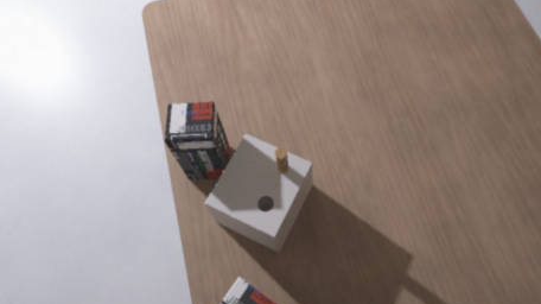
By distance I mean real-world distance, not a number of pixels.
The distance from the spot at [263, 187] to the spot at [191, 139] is 70 mm.
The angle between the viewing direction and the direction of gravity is 24 degrees.
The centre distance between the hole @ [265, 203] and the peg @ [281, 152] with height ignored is 33 mm.
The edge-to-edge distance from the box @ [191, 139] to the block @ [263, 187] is 10 mm.
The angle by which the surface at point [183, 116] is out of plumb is 90 degrees.
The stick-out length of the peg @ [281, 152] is 32 mm.
